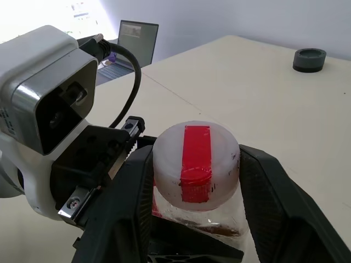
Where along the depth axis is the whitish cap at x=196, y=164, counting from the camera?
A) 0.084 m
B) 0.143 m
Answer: A)
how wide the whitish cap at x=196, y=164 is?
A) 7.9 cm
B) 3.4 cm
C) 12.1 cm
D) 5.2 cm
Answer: B)
